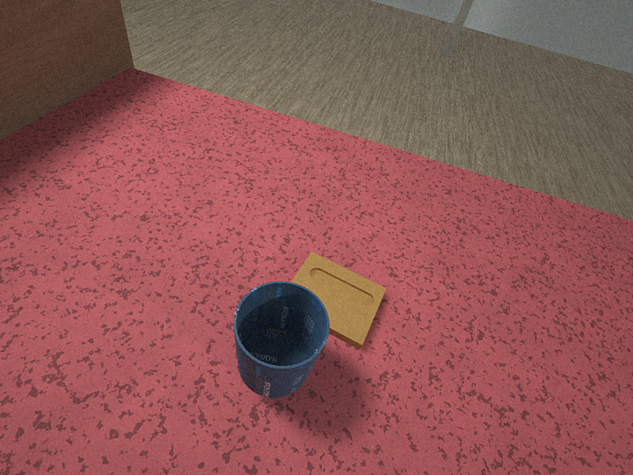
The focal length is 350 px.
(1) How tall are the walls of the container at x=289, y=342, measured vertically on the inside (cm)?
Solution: 8.2
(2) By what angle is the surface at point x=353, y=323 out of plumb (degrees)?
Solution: 90
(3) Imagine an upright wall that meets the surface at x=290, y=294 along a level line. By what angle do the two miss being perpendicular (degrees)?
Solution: 87
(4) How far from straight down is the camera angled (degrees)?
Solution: 43
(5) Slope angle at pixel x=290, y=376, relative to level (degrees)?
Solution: 87
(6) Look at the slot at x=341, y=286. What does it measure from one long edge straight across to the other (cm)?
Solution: 1.9
